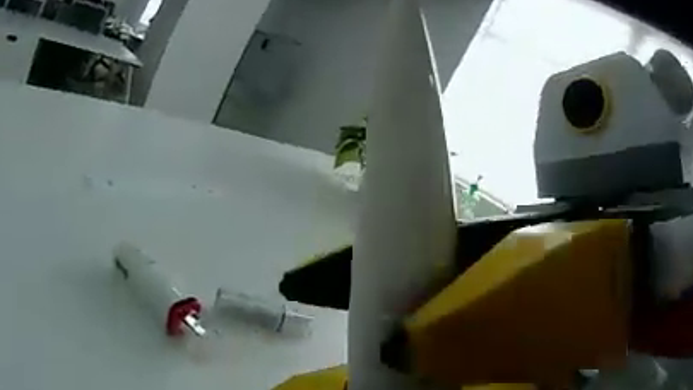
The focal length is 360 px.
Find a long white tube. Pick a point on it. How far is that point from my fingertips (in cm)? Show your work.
Where the fingertips would meet: pixel (389, 339), depth ≈ 12.4 cm
Long white tube: pixel (404, 245), depth ≈ 7.2 cm
Ahead = object depth - fingertip depth = 7.2 - 12.4 = -5.2 cm
Right of the fingertips ≈ 0.4 cm
Down from the fingertips ≈ -4.1 cm
Distance = sqrt(ahead^2 + right^2 + down^2) = sqrt((-5.2)^2 + 0.4^2 + (-4.1)^2) = 6.6 cm
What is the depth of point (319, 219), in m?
0.848
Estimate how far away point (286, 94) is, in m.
3.210
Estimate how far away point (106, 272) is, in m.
0.306
